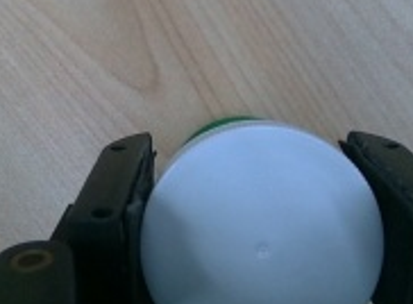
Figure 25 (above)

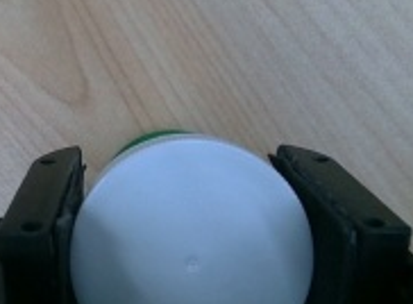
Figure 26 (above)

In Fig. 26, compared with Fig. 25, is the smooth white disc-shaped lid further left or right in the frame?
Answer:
Left
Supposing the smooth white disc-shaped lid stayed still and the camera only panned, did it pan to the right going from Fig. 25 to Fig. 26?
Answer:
Yes
